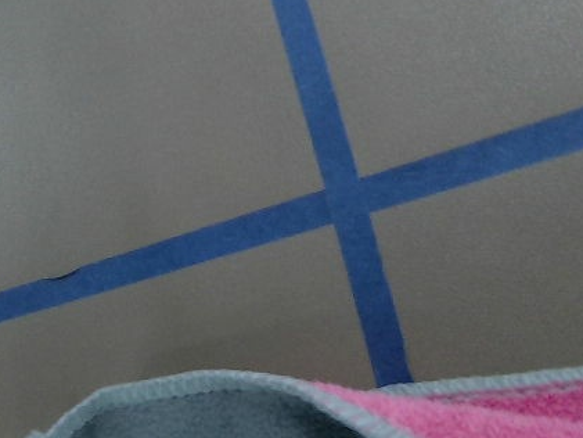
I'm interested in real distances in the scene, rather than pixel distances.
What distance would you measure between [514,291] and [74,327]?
0.431 feet

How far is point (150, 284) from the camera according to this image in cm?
19.4

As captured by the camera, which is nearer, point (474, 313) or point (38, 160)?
point (474, 313)

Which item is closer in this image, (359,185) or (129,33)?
(359,185)

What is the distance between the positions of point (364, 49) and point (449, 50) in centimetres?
2.3

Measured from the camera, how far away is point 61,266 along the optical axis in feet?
0.67

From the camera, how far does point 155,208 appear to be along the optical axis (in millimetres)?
196

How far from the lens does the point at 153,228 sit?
19.6 centimetres

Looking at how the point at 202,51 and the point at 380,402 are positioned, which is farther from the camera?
the point at 202,51

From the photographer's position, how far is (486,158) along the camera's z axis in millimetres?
172

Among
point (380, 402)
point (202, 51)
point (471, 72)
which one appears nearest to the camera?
point (380, 402)

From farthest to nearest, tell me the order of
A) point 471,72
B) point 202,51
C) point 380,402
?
point 202,51 → point 471,72 → point 380,402

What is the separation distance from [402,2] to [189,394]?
0.408 feet

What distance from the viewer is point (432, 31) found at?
0.18m

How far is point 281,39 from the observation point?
191mm

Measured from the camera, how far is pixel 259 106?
191mm

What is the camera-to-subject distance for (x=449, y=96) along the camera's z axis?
0.578 ft

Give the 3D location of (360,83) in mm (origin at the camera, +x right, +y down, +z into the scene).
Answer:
(19, -38, 183)

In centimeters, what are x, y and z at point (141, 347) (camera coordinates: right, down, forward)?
(-4.6, 3.9, 19.2)

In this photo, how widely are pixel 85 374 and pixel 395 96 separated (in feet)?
0.41

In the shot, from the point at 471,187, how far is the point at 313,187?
4.2 cm

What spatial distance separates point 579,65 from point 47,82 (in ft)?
0.53

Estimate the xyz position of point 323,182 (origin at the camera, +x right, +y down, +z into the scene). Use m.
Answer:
(0.009, -0.010, 0.183)
